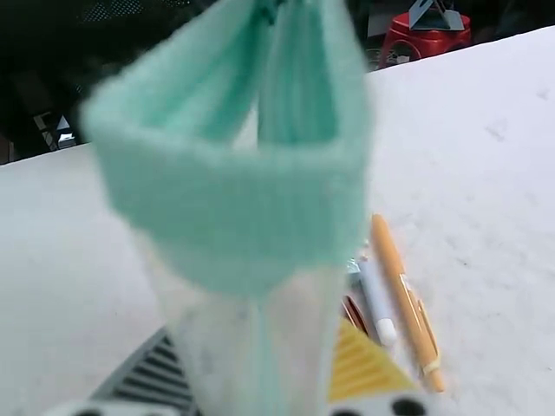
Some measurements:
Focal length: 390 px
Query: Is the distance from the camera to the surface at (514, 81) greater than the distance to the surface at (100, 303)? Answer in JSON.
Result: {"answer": true}
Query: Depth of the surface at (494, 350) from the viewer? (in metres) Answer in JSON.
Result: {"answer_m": 0.234}
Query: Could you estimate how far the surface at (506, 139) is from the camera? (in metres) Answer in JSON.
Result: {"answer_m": 0.389}
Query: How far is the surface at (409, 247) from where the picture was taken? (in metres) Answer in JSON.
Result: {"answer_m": 0.297}
